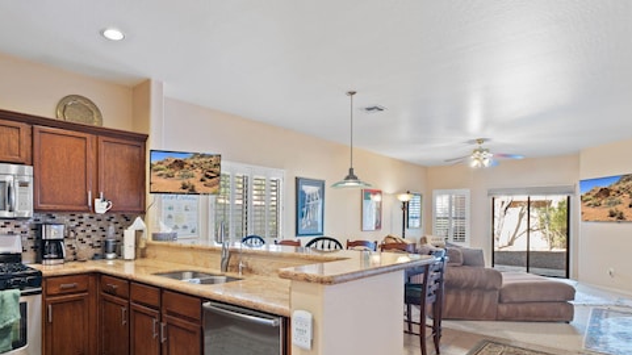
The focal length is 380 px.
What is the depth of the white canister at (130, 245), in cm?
383.6
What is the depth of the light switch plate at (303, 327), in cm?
165.9
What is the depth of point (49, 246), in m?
3.477
